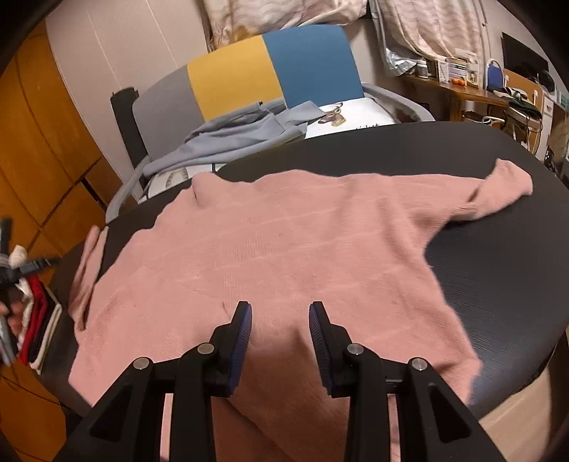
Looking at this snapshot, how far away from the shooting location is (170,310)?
8.93 inches

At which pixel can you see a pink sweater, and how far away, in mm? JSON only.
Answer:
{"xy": [285, 249], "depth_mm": 240}

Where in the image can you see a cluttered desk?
(473, 92)

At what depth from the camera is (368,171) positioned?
0.30 metres

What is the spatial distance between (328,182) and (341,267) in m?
0.14

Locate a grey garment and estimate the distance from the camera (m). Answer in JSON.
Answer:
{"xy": [242, 135], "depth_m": 0.720}

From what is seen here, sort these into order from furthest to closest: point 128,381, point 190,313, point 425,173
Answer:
point 425,173
point 190,313
point 128,381

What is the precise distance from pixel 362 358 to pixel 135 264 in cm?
35.5

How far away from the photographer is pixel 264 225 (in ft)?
0.89

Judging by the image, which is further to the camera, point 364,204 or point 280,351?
point 364,204

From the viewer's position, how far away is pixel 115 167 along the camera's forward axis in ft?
3.84

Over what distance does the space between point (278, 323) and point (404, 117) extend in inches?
30.09

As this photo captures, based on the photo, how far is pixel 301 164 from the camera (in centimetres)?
36.9

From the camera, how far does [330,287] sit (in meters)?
0.20

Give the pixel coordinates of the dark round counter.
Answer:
[498,270]

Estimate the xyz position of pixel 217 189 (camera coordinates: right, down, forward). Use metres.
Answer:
(-0.109, -0.100, 0.361)

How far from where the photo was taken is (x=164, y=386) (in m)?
0.06

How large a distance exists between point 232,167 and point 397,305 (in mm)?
406

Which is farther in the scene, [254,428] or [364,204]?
[364,204]

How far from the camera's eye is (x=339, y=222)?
24.2 centimetres

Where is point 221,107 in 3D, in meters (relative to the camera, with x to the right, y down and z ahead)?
(-0.255, -0.614, 0.799)

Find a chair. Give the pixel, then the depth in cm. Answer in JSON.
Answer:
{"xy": [270, 68], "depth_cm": 69.7}
